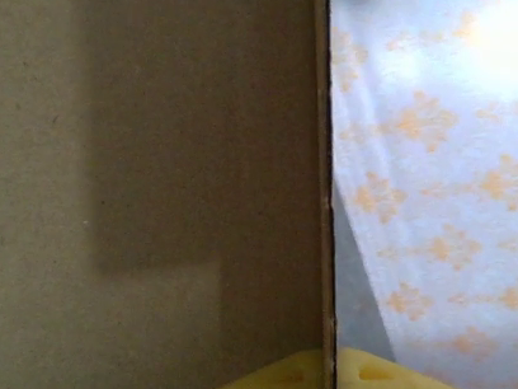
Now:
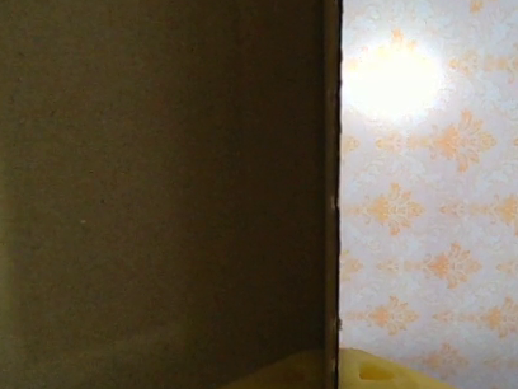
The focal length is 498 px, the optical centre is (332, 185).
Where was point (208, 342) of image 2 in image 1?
[168, 349]
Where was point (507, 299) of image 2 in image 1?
out of view
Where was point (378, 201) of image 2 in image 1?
[489, 176]
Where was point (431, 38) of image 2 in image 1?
out of view
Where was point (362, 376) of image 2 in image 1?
on the gripper
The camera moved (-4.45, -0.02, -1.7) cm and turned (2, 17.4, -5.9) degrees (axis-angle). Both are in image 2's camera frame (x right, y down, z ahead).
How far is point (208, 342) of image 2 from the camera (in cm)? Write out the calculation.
Same point in image 1: (168, 349)
Lens distortion: small
Corrected for the turn = (168, 349) rotated by (-2, -17.4, 5.9) degrees = (-50, 370)
Parallax in x = -50 - 208 = -258 px
Pixels from centre = -50 - 332 = -382 px
Depth = (focal length * move right - pixels from centre * move ahead) / parallax = (498 * (-4.45) - (-382) * (-1.7)) / (-258) = (-2216.1 - 649.4) / (-258) = -2865.5 / (-258) = 11.1 cm
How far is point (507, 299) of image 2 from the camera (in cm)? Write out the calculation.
Same point in image 1: out of view, so can't triangulate
Estimated depth ≈ 53.7 cm
